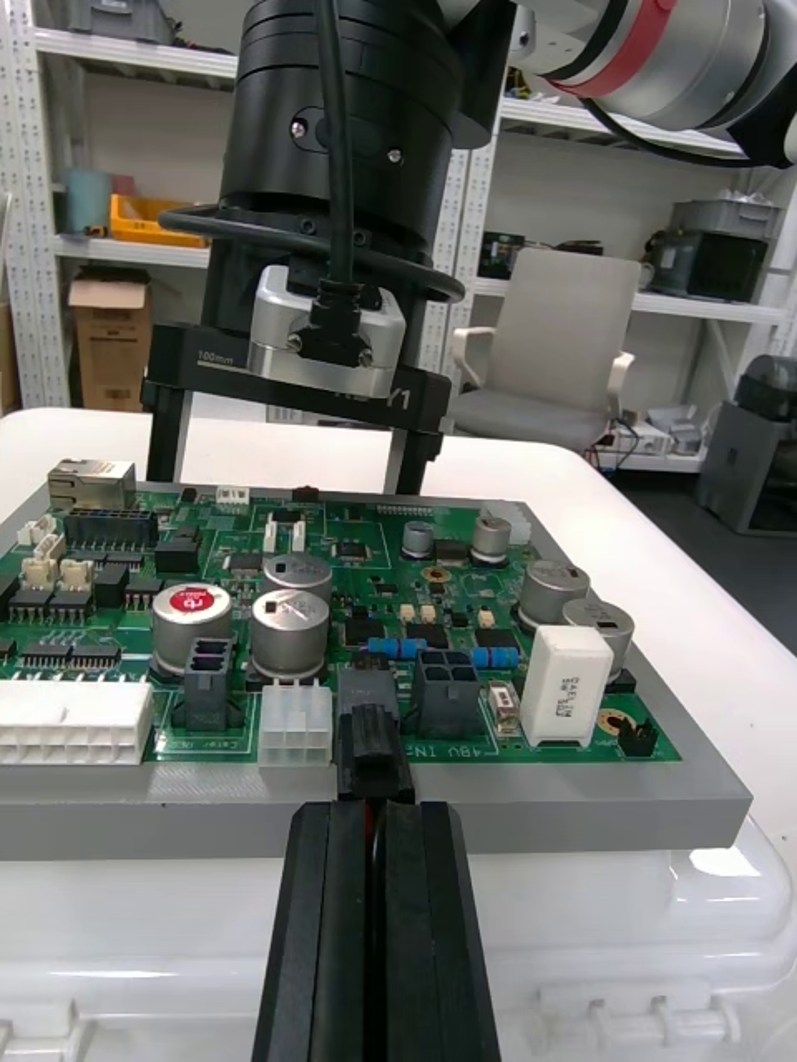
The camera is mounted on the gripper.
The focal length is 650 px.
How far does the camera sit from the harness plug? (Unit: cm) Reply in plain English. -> Somewhere near 10.9 cm.
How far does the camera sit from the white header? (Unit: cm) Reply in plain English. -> Somewhere near 12.5 cm.
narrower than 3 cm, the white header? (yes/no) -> Yes
